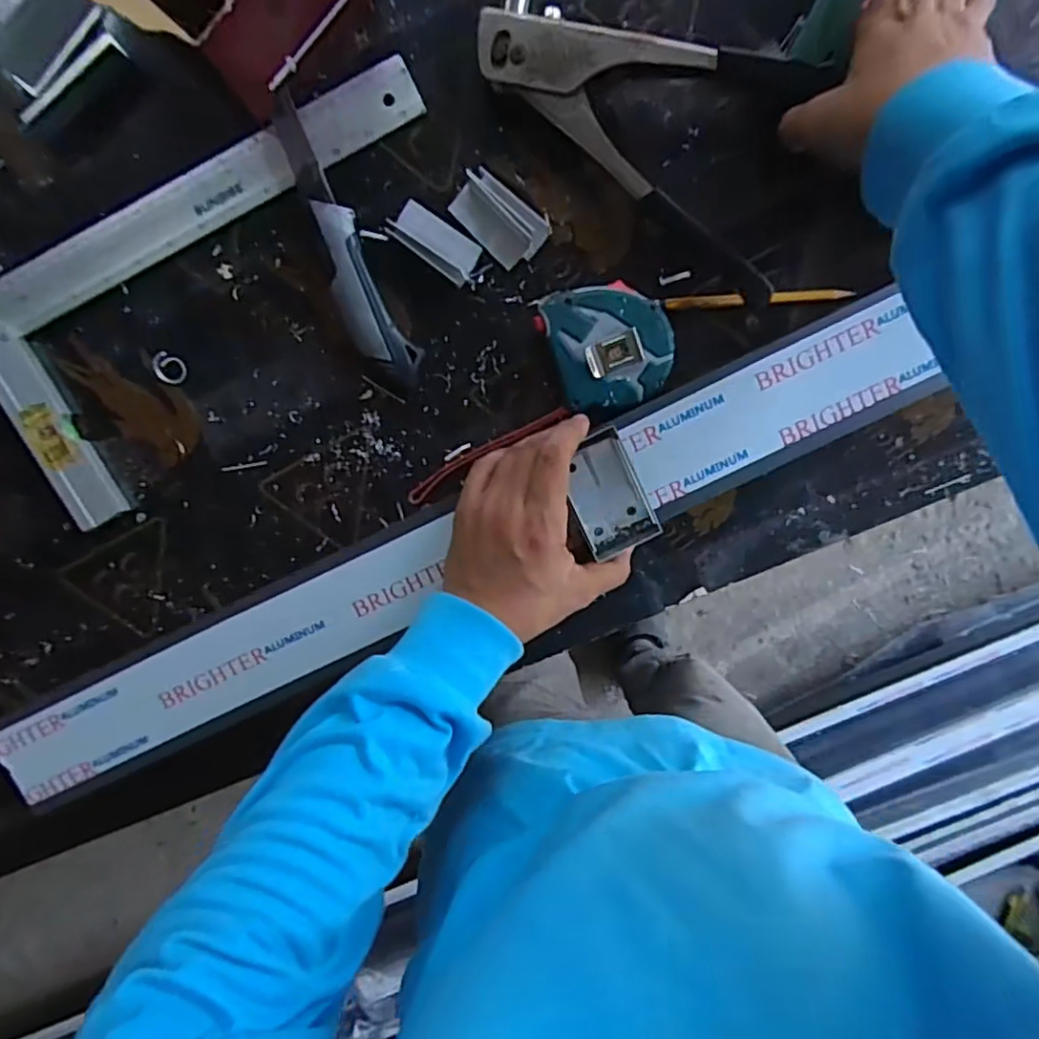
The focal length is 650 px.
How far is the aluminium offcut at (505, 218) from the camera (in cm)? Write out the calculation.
Endpoints: (465, 170), (547, 239)
Actual size ~ 7.2 cm
Size in the image = sqrt((547 - 465)**2 + (239 - 170)**2) = 107 px
Depth = focal length * actual size / size in the image = 650 * 7.2 / 107 = 43.7 cm
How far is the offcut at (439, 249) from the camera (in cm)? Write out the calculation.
Endpoints: (386, 220), (471, 282)
Actual size ~ 7.1 cm
Size in the image = sqrt((471 - 386)**2 + (282 - 220)**2) = 105 px
Depth = focal length * actual size / size in the image = 650 * 7.1 / 105 = 44.0 cm
